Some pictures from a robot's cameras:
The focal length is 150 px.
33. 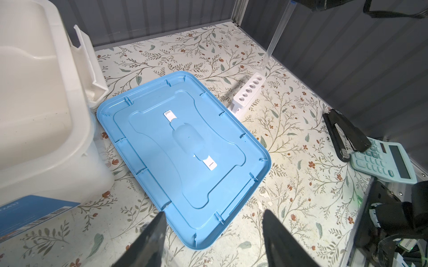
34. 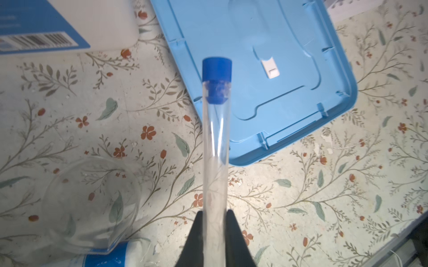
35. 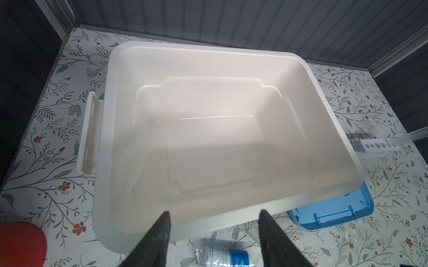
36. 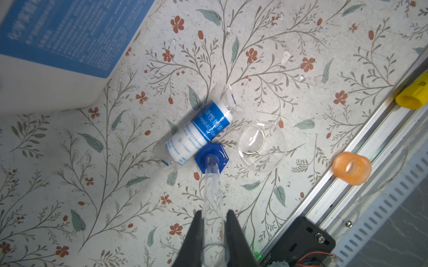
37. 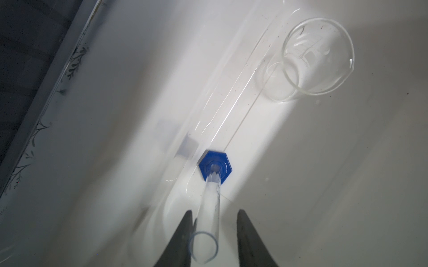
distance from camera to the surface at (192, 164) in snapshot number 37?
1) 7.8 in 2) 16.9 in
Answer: 1
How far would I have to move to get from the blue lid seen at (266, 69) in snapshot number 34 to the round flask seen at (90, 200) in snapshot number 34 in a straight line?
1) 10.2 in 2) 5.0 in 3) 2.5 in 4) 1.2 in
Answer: 1
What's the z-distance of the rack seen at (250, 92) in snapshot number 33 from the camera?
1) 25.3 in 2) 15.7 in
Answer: 2
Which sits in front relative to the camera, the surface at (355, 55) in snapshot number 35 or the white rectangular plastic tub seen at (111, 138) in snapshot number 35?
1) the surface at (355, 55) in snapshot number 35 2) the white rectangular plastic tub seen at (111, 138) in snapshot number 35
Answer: 2
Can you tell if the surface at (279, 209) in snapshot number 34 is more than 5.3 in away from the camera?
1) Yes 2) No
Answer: 1
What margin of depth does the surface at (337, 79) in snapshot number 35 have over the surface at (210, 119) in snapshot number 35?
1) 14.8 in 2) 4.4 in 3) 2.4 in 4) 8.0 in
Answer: 4
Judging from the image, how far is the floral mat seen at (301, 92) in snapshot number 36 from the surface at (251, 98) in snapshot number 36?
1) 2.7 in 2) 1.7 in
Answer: 1
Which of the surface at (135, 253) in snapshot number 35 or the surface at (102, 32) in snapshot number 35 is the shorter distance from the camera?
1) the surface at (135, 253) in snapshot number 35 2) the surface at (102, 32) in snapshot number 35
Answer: 1
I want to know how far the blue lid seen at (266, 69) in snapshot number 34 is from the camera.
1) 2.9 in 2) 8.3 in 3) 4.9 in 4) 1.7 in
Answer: 2
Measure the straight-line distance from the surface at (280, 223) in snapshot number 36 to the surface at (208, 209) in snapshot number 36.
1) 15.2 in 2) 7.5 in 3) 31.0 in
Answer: 2
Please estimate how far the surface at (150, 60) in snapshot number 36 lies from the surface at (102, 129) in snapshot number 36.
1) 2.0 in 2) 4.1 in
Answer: 2
